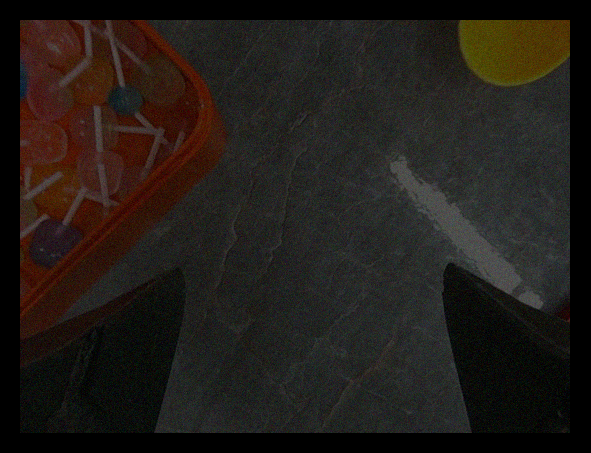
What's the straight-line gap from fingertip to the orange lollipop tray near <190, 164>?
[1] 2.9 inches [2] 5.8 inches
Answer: 1
